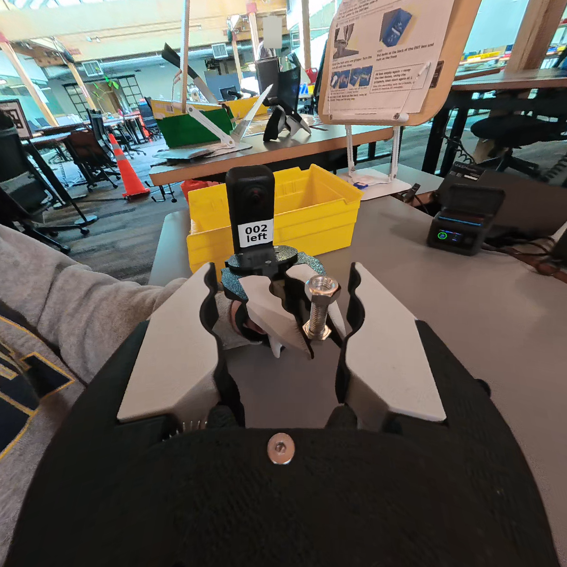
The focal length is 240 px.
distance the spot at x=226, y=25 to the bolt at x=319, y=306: 290.1 in.
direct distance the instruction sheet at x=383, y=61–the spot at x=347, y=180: 10.3 in.
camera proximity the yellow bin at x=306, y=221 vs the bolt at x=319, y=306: The bolt.
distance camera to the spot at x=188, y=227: 24.1 in.
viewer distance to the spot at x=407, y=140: 141.1 in.
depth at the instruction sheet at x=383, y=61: 20.2 in.
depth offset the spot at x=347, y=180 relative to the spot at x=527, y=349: 17.9 in.
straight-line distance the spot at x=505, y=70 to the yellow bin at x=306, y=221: 116.3 in.
